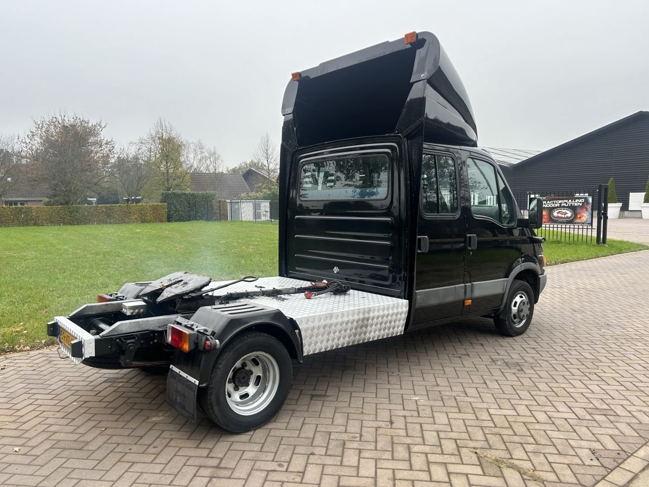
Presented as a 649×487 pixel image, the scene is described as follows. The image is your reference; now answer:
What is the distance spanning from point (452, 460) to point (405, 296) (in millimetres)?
1641

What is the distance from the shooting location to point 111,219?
31203 mm

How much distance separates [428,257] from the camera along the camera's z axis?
15.0ft

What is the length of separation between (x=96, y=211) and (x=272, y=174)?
16516 mm

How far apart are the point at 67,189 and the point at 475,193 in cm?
3460

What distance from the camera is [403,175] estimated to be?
4441 millimetres

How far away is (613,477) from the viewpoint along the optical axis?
294 cm

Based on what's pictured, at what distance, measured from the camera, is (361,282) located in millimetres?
4855

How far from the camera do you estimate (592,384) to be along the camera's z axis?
446 centimetres

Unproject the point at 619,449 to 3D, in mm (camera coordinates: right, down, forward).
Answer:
(2104, 1465, 3279)

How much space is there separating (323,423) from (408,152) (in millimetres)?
2560

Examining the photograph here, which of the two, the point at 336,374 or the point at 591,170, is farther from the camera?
the point at 591,170

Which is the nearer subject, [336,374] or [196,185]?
[336,374]

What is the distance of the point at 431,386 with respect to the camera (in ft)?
14.4

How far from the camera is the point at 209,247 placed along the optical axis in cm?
1546

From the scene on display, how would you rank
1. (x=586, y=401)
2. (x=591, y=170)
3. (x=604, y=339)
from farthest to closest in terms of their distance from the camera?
(x=591, y=170), (x=604, y=339), (x=586, y=401)

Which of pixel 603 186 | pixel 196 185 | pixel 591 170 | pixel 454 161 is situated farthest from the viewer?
pixel 196 185

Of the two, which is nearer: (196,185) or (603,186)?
(603,186)

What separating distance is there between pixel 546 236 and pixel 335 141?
15.4 m

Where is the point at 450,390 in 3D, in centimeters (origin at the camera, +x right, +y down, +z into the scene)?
(118, 137, 430)

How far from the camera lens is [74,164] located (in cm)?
3341

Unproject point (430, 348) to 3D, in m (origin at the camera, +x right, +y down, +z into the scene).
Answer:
(1.28, 1.27, 5.57)

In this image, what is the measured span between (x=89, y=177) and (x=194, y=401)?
116ft
